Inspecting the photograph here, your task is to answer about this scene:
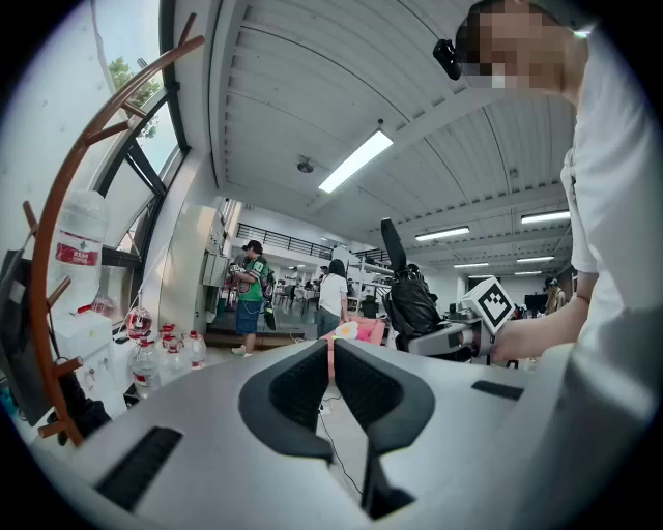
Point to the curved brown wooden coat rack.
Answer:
(38, 291)

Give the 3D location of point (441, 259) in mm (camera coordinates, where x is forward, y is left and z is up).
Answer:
(3898, -3104, 171)

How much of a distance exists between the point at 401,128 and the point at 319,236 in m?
3.801

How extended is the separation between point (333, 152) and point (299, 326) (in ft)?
11.185

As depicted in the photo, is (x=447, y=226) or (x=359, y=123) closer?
(x=359, y=123)

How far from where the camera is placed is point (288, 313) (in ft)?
13.027

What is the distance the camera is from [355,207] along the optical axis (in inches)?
115.46

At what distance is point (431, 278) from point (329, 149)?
429.3 cm

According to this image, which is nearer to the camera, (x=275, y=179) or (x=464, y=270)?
(x=275, y=179)

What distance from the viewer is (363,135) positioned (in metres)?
1.409

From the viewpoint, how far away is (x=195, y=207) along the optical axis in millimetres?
1376

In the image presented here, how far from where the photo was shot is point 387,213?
2.947 metres

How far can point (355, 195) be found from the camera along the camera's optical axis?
254.7 centimetres

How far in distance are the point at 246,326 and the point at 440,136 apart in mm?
3169

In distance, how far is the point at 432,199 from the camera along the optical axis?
225.0cm

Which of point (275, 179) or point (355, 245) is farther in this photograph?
point (355, 245)

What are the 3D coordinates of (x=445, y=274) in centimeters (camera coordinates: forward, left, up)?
(400.7, -334.8, -27.9)

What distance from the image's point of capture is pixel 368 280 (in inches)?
149.73
